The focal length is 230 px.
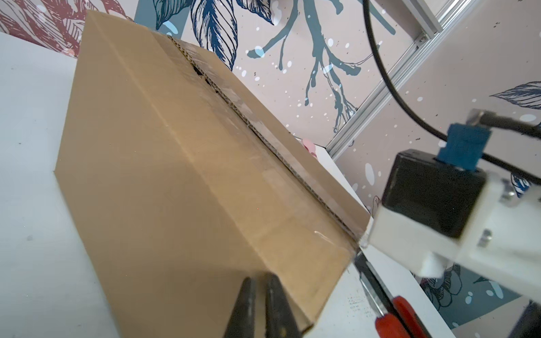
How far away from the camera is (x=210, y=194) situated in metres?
0.111

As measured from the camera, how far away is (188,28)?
0.441 meters

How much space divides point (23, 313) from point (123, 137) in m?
0.144

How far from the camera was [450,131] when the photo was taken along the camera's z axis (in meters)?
0.102

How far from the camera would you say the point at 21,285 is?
0.171m

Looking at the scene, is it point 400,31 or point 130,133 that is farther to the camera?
point 400,31

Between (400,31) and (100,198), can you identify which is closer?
(100,198)

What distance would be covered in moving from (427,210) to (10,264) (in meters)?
0.283

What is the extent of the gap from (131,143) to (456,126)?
17.2 centimetres

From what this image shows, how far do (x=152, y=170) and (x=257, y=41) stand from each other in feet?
1.527

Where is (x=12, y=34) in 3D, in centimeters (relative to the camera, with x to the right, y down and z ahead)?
(-42.7, -20.6, 34.6)

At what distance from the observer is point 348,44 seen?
0.588 metres

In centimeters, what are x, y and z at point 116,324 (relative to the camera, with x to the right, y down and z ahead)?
(-12.6, 11.8, 18.8)

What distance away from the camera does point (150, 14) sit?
0.403 metres

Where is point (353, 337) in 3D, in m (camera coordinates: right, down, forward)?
(0.109, 0.208, 0.324)

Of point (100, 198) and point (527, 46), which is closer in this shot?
point (100, 198)

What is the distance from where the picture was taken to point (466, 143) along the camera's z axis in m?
0.097

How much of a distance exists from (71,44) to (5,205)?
1.087 ft

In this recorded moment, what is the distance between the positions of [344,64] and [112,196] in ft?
2.073

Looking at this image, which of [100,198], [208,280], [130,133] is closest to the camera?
[208,280]

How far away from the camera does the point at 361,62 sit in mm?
640

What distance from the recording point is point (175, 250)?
0.130 metres

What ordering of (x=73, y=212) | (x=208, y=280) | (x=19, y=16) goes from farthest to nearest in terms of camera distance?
1. (x=19, y=16)
2. (x=73, y=212)
3. (x=208, y=280)
